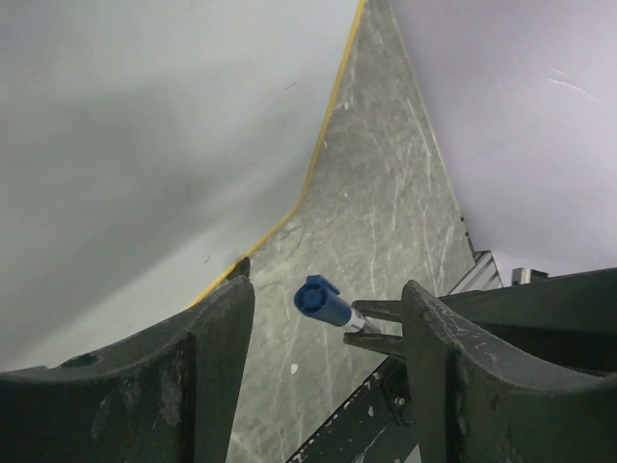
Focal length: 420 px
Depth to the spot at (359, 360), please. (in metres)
0.492
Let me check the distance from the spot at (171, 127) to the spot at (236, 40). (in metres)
0.050
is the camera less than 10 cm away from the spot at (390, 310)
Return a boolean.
False
